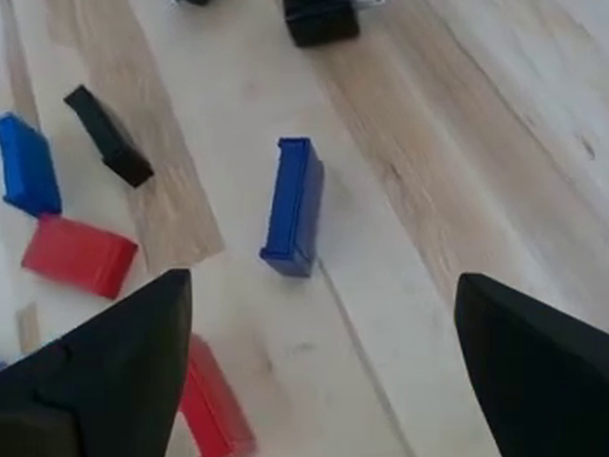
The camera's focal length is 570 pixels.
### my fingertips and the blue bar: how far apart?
The blue bar is 15.9cm away.

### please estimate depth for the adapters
Depth: 31.3cm.

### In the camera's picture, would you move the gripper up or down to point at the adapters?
Looks like up.

